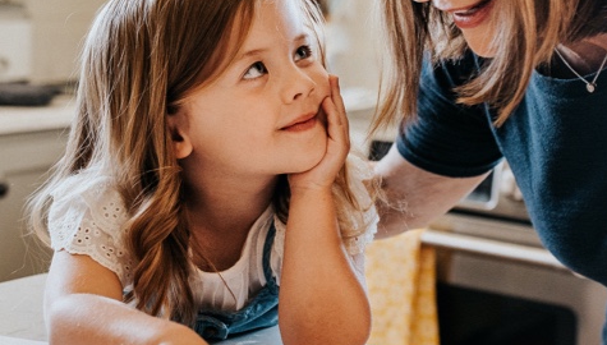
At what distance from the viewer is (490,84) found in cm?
115

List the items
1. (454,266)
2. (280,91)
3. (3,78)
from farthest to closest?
(3,78) > (454,266) > (280,91)

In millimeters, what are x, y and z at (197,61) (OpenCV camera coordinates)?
(-112, -116, 1209)

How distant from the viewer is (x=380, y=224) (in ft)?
4.54

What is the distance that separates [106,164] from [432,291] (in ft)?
4.17

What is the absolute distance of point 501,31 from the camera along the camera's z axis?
105cm

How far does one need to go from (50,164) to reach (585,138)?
177 centimetres

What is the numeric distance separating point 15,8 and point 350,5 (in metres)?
0.91

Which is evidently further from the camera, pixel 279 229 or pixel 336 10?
pixel 336 10

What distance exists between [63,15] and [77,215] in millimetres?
2556

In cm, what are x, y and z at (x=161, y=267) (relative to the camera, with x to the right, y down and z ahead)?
(-14, 9, 114)

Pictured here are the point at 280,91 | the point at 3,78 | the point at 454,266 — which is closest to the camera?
the point at 280,91

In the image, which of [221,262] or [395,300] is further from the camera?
[395,300]

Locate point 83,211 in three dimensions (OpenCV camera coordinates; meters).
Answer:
(-0.22, 0.04, 1.14)

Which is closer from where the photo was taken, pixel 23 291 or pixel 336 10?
pixel 23 291

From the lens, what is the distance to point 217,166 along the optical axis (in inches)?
49.4

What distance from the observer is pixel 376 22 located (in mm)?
1288

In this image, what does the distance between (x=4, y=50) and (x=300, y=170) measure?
198 cm

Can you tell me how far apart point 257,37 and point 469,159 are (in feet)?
1.00

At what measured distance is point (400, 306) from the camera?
92.7 inches

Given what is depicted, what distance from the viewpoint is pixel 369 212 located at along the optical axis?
1.31 metres

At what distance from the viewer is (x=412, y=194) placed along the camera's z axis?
4.52 feet

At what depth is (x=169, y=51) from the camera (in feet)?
4.00
